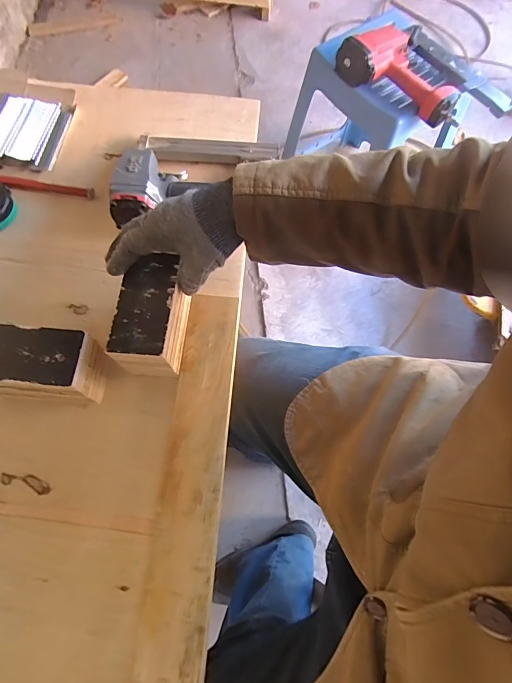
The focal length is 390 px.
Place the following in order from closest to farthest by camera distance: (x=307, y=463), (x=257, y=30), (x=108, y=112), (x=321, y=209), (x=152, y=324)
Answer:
(x=321, y=209) → (x=152, y=324) → (x=307, y=463) → (x=108, y=112) → (x=257, y=30)

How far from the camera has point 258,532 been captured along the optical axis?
966 millimetres

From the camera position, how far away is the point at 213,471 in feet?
1.369

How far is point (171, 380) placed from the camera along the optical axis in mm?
468

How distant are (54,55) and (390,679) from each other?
1.901m

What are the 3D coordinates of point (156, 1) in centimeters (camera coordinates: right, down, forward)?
(-36.6, -125.6, 140.5)

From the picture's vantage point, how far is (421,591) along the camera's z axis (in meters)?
0.227

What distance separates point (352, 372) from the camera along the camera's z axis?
50.8 cm

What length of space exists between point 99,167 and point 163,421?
389 mm

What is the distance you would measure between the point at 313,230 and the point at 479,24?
1.638m

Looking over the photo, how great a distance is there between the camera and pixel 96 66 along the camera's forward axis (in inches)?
55.46

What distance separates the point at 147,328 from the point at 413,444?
0.954ft

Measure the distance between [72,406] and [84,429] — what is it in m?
0.031

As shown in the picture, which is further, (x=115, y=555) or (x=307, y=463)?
(x=307, y=463)

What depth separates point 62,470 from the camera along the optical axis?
434 millimetres

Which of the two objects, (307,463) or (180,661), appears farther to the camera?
(307,463)

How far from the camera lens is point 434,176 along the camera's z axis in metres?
0.322

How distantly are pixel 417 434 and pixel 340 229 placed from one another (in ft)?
0.719

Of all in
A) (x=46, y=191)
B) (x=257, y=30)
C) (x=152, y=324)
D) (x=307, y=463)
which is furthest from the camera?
(x=257, y=30)

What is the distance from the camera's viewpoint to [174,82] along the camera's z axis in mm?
1445

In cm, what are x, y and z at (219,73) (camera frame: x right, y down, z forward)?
(-14.1, -104.5, 149.4)

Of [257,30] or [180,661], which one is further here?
[257,30]

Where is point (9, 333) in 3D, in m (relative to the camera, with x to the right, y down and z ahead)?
(-0.248, -0.010, 0.396)
